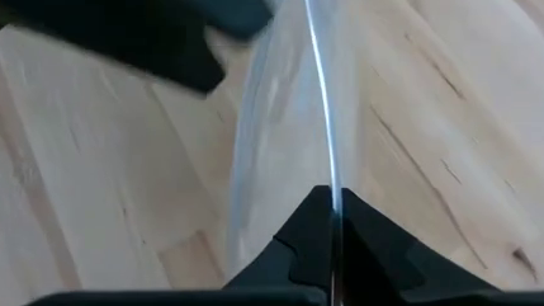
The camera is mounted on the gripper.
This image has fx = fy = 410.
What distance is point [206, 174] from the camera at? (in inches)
10.9
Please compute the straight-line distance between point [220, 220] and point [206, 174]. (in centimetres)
3.2
